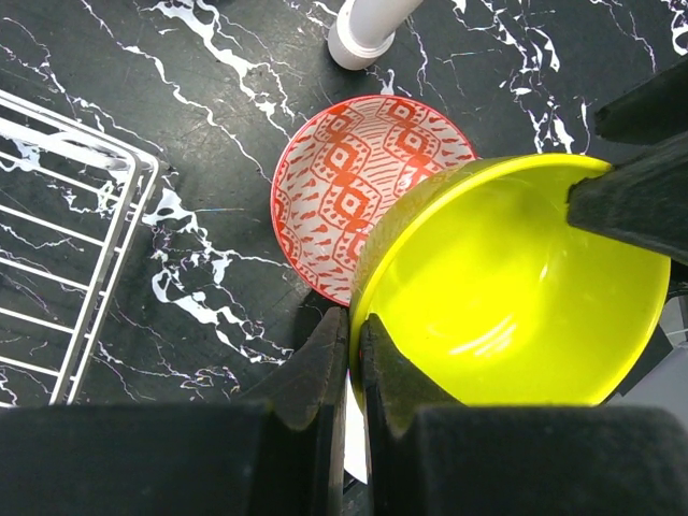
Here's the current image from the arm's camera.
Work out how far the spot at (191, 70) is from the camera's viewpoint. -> approximately 29 cm
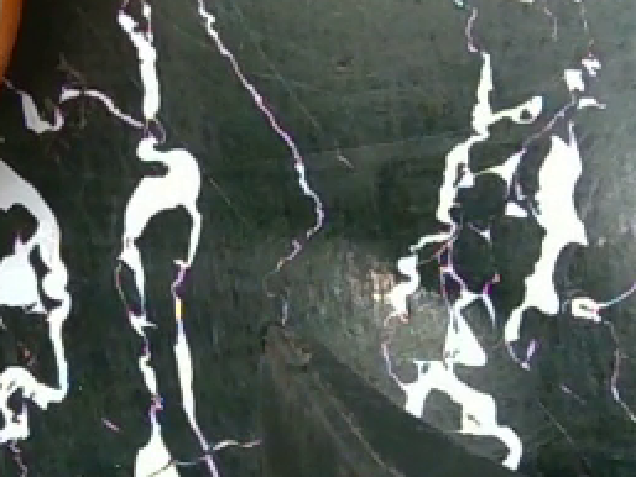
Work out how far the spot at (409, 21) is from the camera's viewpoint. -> approximately 24 cm
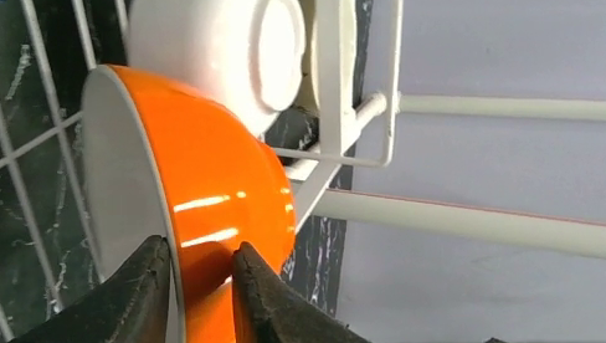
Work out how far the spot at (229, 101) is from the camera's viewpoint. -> approximately 24 cm
